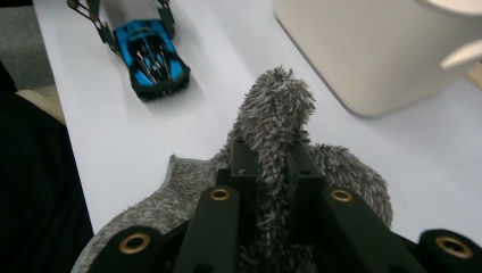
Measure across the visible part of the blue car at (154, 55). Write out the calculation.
Actual size ≈ 6.1 cm
Endpoints: (127, 66), (174, 49)
Size in pixels = sqrt((174 - 127)^2 + (66 - 49)^2) = 50 px
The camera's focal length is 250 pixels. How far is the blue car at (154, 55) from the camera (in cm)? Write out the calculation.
Depth = focal length * actual size / size in pixels = 250 * 6.1 / 50 = 30.5 cm
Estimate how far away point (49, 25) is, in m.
0.355
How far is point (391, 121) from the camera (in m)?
0.305
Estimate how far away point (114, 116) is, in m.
0.286
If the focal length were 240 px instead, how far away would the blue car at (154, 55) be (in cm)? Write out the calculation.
Depth = focal length * actual size / size in pixels = 240 * 6.1 / 50 = 29.3 cm
